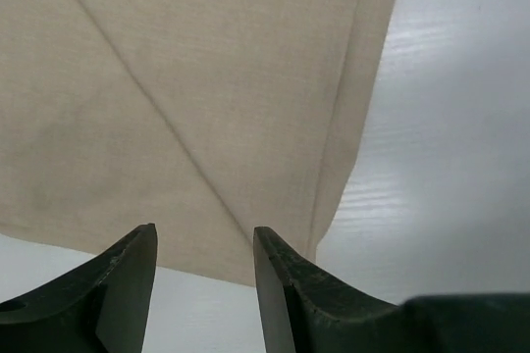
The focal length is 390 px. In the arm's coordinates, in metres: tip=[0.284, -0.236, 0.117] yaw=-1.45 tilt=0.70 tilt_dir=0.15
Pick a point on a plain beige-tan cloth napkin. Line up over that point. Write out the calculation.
Plain beige-tan cloth napkin: pixel (180, 90)
Going straight down, the gripper lands at: (214, 186)
Error right in the image ≈ -0.021 m
Error up in the image ≈ 0.062 m
Image right, in the arm's axes = (cos(yaw), sin(yaw)) = (cos(-1.45), sin(-1.45)) = (0.121, -0.993)
Image up, in the arm's axes = (-sin(yaw), cos(yaw)) = (0.993, 0.121)
Move = error right × image right + error up × image up = -0.021 × (0.121, -0.993) + 0.062 × (0.993, 0.121) = (0.059, 0.028) m
Goal = tip + move = (0.284, -0.236) + (0.059, 0.028) = (0.343, -0.208) m
Length of the move = √(0.059² + 0.028²) = 0.065 m
Lined up to begin with (within 0.02 m)? 0.065 ≥ 0.02, so no
